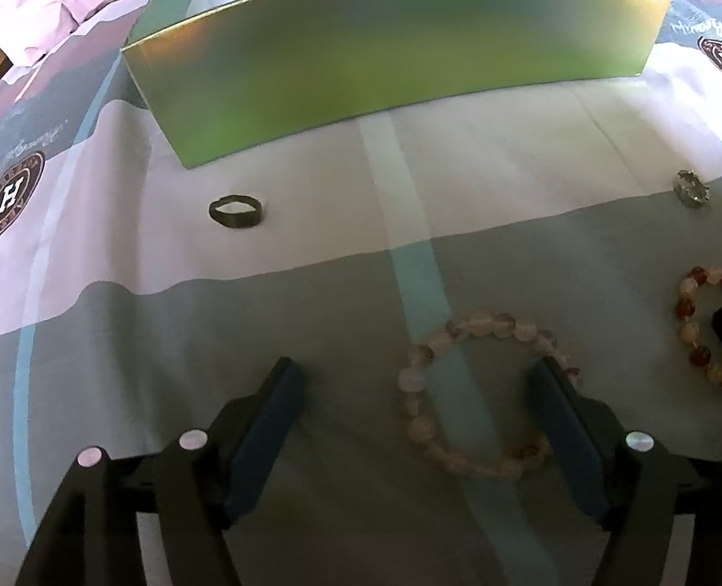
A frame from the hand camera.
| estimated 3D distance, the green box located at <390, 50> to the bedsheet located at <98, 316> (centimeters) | 16 |
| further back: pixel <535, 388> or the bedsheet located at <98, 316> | bedsheet located at <98, 316> |
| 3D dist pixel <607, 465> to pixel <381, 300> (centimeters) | 9 |
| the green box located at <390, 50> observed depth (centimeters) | 14 |
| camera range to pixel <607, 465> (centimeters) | 6 |
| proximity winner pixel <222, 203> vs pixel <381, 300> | pixel <381, 300> |
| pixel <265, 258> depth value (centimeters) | 14 |
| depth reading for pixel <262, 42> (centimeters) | 12 |
